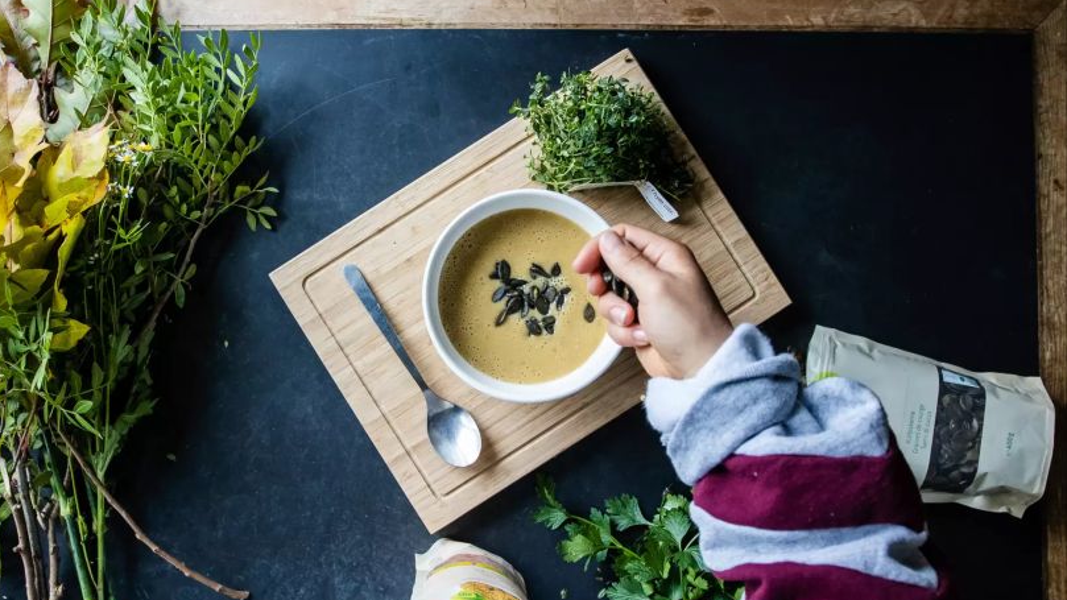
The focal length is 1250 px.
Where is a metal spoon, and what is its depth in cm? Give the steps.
Location: (442, 412)
Endpoints: (347, 264), (471, 462)
Apparent size = sqrt((471 - 347)^2 + (462 - 264)^2) = 234 px
Real size: about 16.4 cm
Depth = focal length * real size / apparent size = 1250 * 16.4 / 234 = 87.6 cm
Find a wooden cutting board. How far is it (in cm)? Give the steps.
Location: (398, 296)
Endpoints: (335, 379), (735, 216)
Apparent size = sqrt((735 - 335)^2 + (379 - 216)^2) = 432 px
Real size: about 30.7 cm
Depth = focal length * real size / apparent size = 1250 * 30.7 / 432 = 88.8 cm
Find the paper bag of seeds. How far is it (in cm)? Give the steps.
Location: (952, 420)
Endpoints: (813, 335), (1045, 478)
Apparent size = sqrt((1045 - 813)^2 + (478 - 335)^2) = 273 px
Real size: about 19.1 cm
Depth = focal length * real size / apparent size = 1250 * 19.1 / 273 = 87.5 cm
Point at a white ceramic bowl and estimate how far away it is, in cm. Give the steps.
Location: (434, 310)
Endpoints: (497, 194), (524, 400)
Apparent size = sqrt((524 - 497)^2 + (400 - 194)^2) = 208 px
Real size: about 14.2 cm
Depth = focal length * real size / apparent size = 1250 * 14.2 / 208 = 85.3 cm
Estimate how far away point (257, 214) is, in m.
0.918
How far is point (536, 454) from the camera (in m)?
0.886
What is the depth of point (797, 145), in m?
0.918
